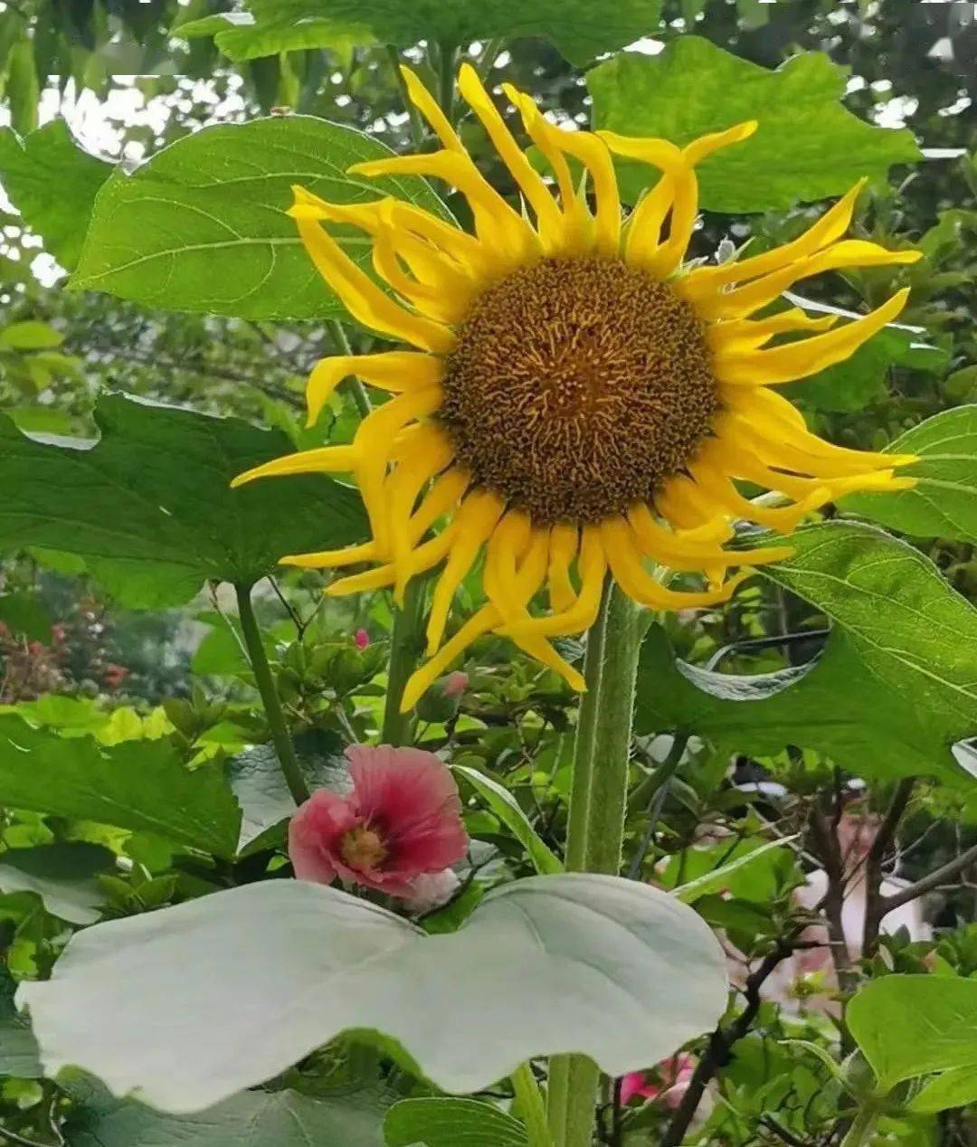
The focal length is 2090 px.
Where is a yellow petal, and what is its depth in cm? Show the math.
Position in the image: (804, 350)
Endpoints: (719, 380), (905, 304)
Apparent size = sqrt((905 - 719)^2 + (380 - 304)^2) = 201 px
True size: about 6.7 cm
Distance from the camera = focal length * true size / apparent size = 2090 * 6.7 / 201 = 69.7 cm
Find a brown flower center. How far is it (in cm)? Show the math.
Position in the image: (577, 388)
Endpoints: (455, 445), (701, 330)
Apparent size = sqrt((701 - 455)^2 + (445 - 330)^2) = 272 px
True size: about 9.5 cm
Distance from the camera = focal length * true size / apparent size = 2090 * 9.5 / 272 = 73.0 cm
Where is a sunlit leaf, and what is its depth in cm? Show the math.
Position in the image: (374, 977)
Endpoints: (30, 1006), (724, 966)
Apparent size = sqrt((724 - 30)^2 + (1006 - 966)^2) = 695 px
True size: about 19.2 cm
Distance from the camera = focal length * true size / apparent size = 2090 * 19.2 / 695 = 57.7 cm
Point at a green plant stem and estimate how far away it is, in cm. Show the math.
Position in the image: (269, 696)
Endpoints: (236, 585), (300, 803)
Apparent size = sqrt((300 - 236)^2 + (803 - 585)^2) = 227 px
True size: about 9.2 cm
Distance from the camera = focal length * true size / apparent size = 2090 * 9.2 / 227 = 84.7 cm
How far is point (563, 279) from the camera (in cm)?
72.1
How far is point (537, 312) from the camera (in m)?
0.727
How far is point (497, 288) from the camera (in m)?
0.723
